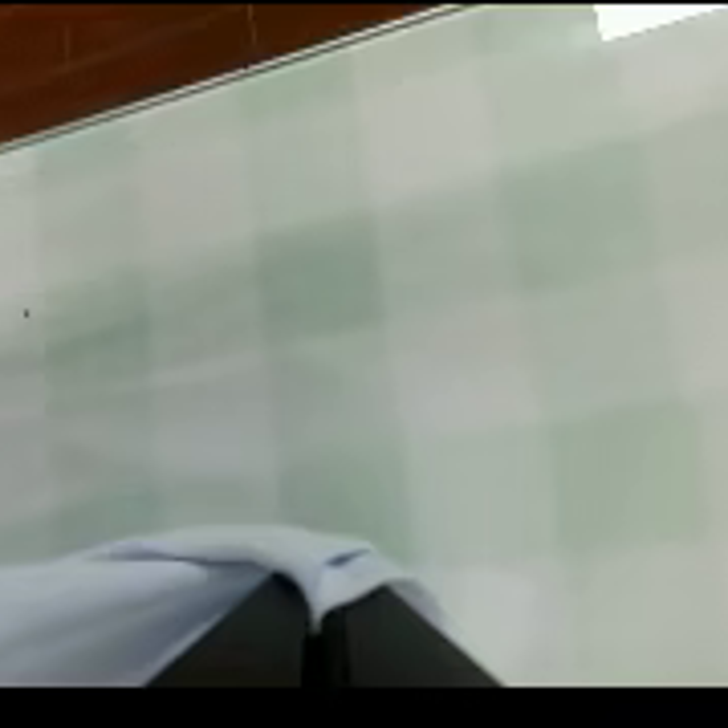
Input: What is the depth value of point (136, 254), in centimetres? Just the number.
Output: 30.7
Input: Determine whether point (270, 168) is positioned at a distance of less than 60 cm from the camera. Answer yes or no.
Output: Yes
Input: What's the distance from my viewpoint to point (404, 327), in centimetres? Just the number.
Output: 27.7
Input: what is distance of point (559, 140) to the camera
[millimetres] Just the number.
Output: 280
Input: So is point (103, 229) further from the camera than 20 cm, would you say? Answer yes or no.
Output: Yes
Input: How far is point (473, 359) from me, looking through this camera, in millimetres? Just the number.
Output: 270
